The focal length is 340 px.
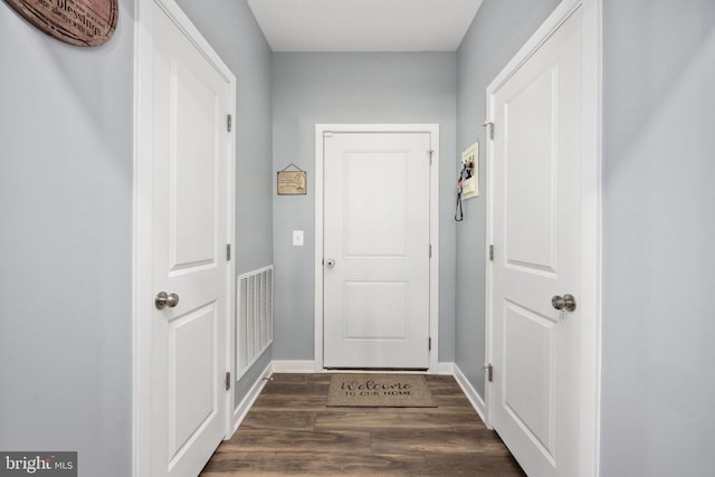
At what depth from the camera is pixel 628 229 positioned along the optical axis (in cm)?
101

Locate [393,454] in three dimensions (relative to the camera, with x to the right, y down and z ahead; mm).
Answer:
(188, 1119, 1771)

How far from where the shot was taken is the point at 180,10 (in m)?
1.34

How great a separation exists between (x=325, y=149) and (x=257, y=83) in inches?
27.2

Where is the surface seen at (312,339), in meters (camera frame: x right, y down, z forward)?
(-0.37, 0.83, 2.81)

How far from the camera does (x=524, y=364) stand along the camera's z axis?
1.63m

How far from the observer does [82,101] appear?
0.89 m

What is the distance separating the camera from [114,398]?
102cm

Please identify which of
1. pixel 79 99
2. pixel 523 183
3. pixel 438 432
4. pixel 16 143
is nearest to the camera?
pixel 16 143

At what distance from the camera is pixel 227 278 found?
187 cm

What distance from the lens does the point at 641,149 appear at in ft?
3.18

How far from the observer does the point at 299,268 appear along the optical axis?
2811 millimetres

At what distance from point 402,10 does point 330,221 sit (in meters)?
1.56

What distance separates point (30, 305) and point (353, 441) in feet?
5.35

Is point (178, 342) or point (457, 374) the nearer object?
point (178, 342)

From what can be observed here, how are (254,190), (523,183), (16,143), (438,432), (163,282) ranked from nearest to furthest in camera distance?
(16,143) → (163,282) → (523,183) → (438,432) → (254,190)

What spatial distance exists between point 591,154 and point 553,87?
44 cm

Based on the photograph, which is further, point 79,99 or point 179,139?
point 179,139

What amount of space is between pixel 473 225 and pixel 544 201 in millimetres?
896

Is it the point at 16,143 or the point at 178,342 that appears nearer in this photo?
the point at 16,143

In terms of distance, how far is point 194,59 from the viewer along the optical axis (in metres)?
1.50

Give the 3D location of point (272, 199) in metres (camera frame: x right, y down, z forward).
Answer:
(-0.70, -0.32, 2.79)

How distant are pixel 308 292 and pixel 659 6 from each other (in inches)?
98.0
